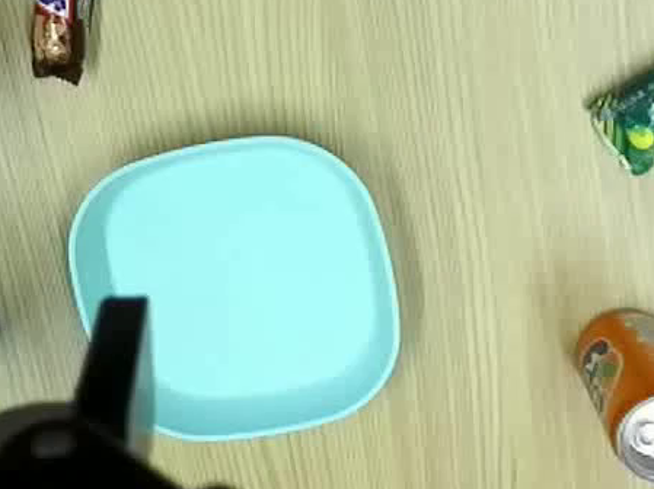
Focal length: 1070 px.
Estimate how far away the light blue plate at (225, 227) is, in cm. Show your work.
Real size ≈ 18.7 cm
Edges: (205, 144), (263, 434)
Size in the image = sqrt((263 - 205)^2 + (434 - 144)^2) = 296 px
Distance from the camera = focal length * real size / size in the image = 1070 * 18.7 / 296 = 67.6 cm
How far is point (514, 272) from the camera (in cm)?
63.4
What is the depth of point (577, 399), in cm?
65.6
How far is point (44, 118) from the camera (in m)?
0.630
